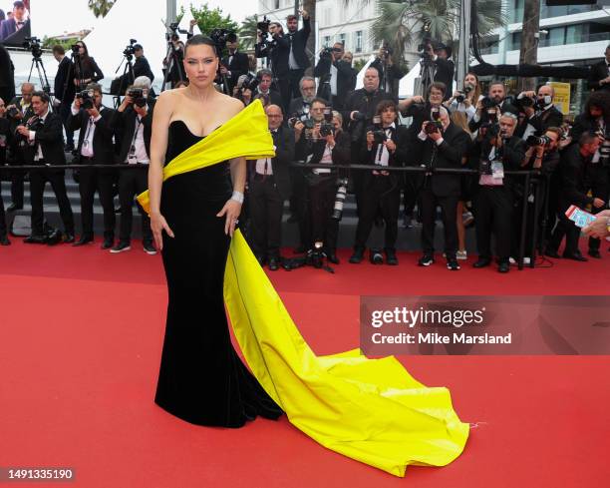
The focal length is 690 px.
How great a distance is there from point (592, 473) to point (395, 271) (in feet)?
13.5

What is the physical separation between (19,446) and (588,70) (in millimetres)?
8201

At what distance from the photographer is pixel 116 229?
28.6ft

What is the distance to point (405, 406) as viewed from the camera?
309 centimetres

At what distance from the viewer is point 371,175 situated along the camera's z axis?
718cm

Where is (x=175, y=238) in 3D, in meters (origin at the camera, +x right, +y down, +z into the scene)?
(-0.60, -0.03, 3.19)

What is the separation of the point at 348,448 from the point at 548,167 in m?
5.13

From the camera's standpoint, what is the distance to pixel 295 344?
128 inches

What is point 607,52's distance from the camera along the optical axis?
783cm

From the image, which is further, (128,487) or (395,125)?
(395,125)

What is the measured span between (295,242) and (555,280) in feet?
9.61

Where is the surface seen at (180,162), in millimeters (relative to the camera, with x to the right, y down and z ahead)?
(-559, -368, 3098)

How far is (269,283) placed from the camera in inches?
133

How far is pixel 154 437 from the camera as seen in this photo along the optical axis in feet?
10.2

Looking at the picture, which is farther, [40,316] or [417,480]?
[40,316]

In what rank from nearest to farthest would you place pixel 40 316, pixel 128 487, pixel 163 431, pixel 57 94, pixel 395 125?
pixel 128 487 → pixel 163 431 → pixel 40 316 → pixel 395 125 → pixel 57 94

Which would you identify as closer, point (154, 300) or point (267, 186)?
point (154, 300)

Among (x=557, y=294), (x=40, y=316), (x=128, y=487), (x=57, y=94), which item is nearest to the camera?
(x=128, y=487)

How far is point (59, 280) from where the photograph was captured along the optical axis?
20.6ft

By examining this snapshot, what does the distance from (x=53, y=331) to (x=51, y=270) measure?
7.22 ft

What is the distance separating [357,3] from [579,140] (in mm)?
7428

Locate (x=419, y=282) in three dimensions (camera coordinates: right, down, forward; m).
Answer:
(1.07, 0.36, 6.43)

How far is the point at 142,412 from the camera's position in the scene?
3.36m
